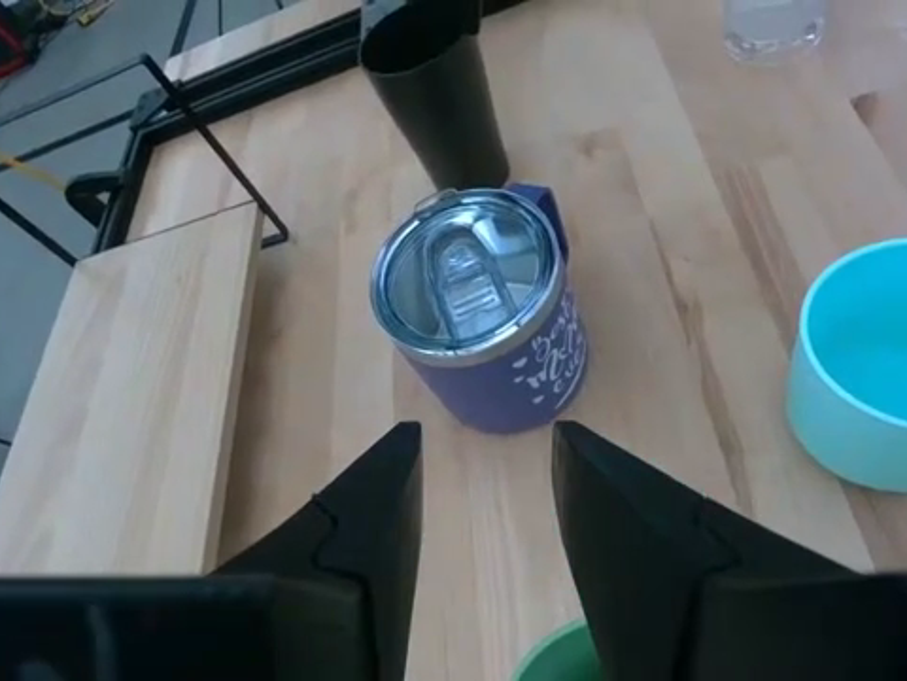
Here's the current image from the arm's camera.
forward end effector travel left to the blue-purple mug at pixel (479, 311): 189 millimetres
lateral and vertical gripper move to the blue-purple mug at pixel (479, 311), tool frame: 11 millimetres right / 30 millimetres down
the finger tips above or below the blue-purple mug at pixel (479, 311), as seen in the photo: below
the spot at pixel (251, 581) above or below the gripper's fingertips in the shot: below
